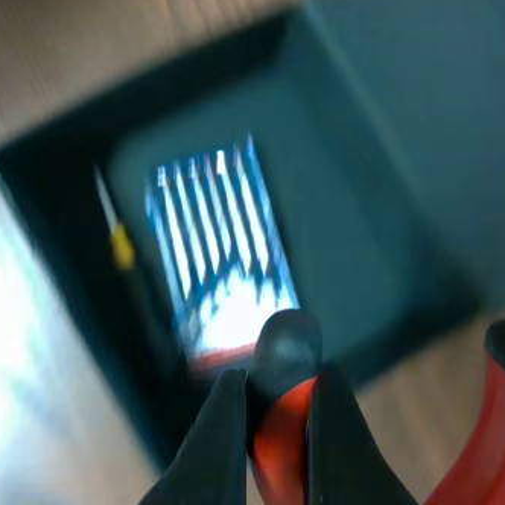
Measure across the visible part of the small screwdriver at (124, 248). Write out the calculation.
Real span ≈ 13.4 cm
Opposite edges: (94, 171), (172, 371)
Apparent span = sqrt((172 - 94)^2 + (371 - 171)^2) = 215 px
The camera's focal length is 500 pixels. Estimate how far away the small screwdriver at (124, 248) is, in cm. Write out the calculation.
Distance from the camera = focal length * real span / apparent span = 500 * 13.4 / 215 = 31.2 cm
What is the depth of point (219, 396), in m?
0.08
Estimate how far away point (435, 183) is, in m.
0.26
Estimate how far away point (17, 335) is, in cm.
29.9
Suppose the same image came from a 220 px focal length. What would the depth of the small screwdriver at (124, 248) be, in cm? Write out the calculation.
Distance from the camera = focal length * real span / apparent span = 220 * 13.4 / 215 = 13.7 cm
